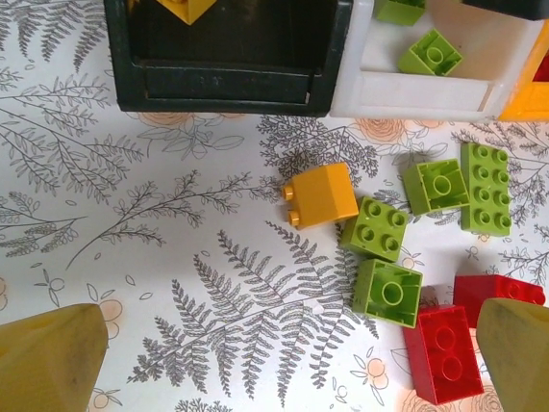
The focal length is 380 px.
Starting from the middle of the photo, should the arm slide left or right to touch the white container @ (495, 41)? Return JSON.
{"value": "right"}
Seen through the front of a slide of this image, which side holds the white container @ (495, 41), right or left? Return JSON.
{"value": "right"}
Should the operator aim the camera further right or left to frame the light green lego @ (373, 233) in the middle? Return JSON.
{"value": "right"}
